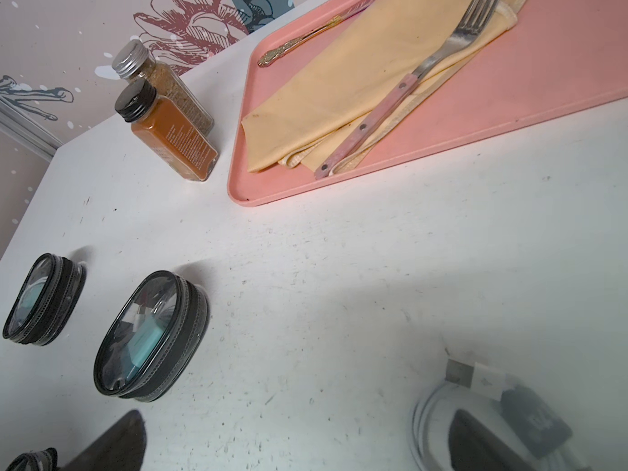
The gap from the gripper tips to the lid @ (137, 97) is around 12.2 in.
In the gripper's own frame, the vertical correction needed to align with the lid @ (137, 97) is 3.2 in up.
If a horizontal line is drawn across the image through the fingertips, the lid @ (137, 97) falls above it.
